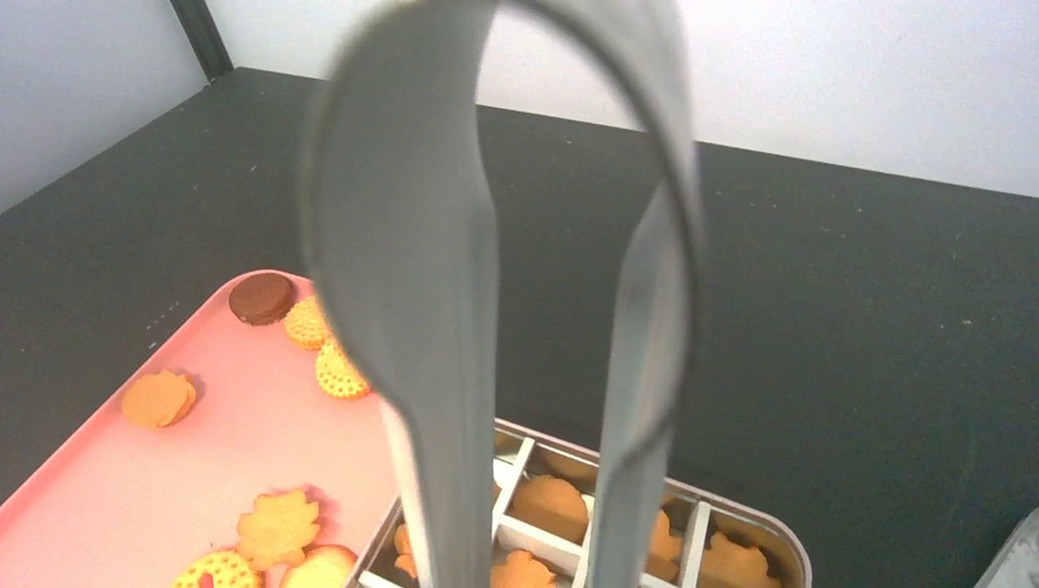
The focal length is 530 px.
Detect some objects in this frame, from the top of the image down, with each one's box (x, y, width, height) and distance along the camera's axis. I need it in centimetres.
brown round cookie: [228, 273, 67, 53], 38.9 cm
pink tray: [0, 274, 397, 314], 30.4 cm
round yellow cookie: [284, 295, 47, 55], 37.6 cm
round yellow cookie: [315, 339, 56, 60], 34.3 cm
orange flower-shaped cookie: [120, 370, 76, 58], 33.5 cm
orange flower-shaped cookie: [236, 489, 84, 82], 27.9 cm
orange flower-shaped cookie: [646, 510, 35, 72], 25.2 cm

